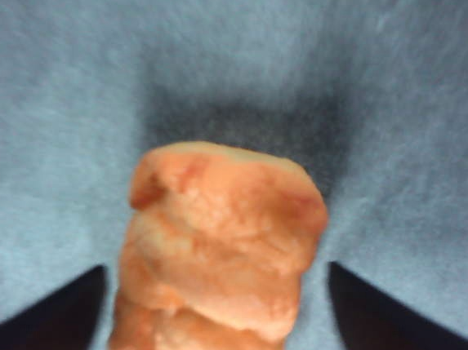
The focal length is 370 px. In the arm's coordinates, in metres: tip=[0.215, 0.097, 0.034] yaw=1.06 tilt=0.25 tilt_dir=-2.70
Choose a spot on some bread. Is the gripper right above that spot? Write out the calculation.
Bread: at (217, 270)
Going straight down, the gripper lands at: (218, 274)
Error right in the picture ~ 0.006 m
Error up in the picture ~ 0.018 m
Picture right, in the arm's axes = (cos(yaw), sin(yaw)) = (cos(1.06), sin(1.06)) = (0.489, 0.872)
Picture up, in the arm's axes = (-sin(yaw), cos(yaw)) = (-0.872, 0.489)
Move = error right * picture right + error up * picture up = 0.006 * (0.489, 0.872) + 0.018 * (-0.872, 0.489) = (-0.013, 0.014) m
New position = tip + move = (0.215, 0.097) + (-0.013, 0.014) = (0.202, 0.111) m
Distance to move = sqrt((-0.013)**2 + 0.014**2) = 0.019 m
Lined up (within 0.02 m)? 0.019 < 0.02, so yes
